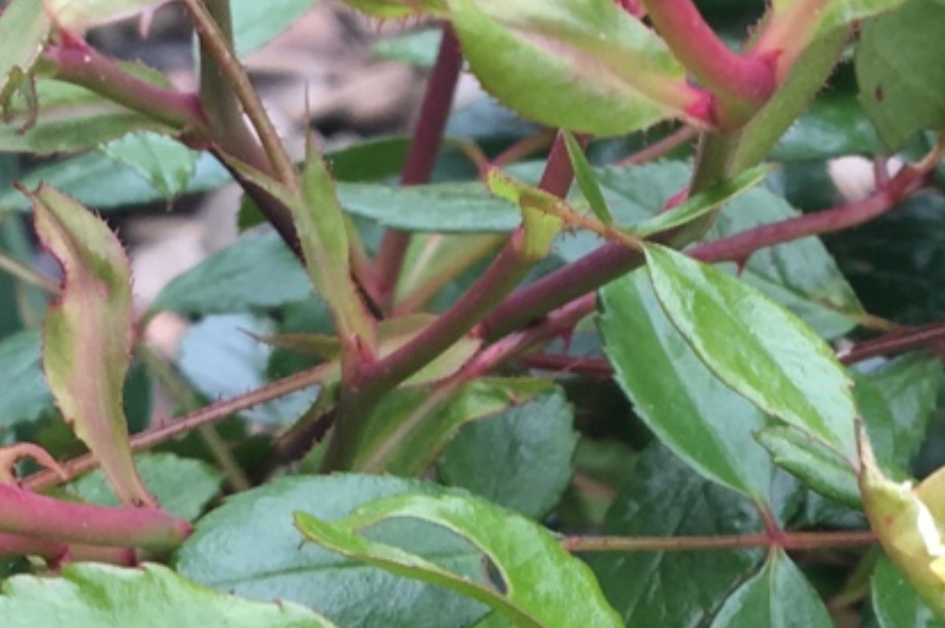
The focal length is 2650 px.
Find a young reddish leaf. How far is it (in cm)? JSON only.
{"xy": [89, 333], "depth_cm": 19.6}
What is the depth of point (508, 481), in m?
0.228
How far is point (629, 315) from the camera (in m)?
0.217
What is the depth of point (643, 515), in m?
0.235
